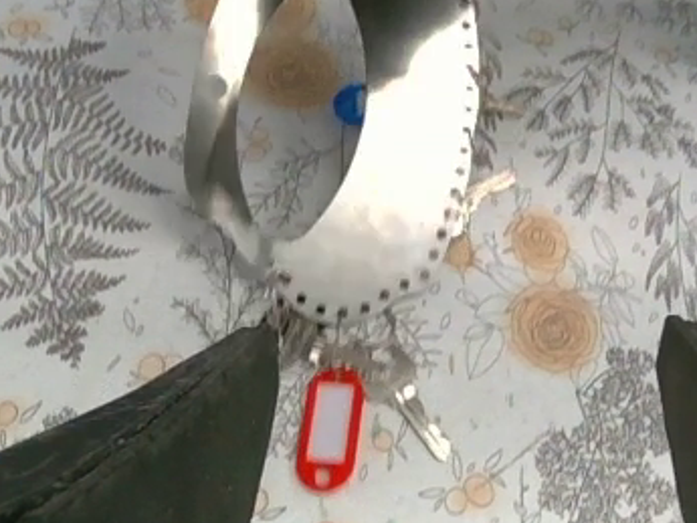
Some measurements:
what depth is the spot at (x=39, y=124) at
In centimeters, please. Digits only. 40
Is the spot at (x=277, y=101) nearer to the camera than the spot at (x=368, y=269), or the other way round? spot at (x=368, y=269)
Distance of the spot at (x=655, y=433) from the lens? In centimeters, please. Digits only. 35
How far from the camera would you say the spot at (x=225, y=184) is? In centimeters, please. Digits only. 36
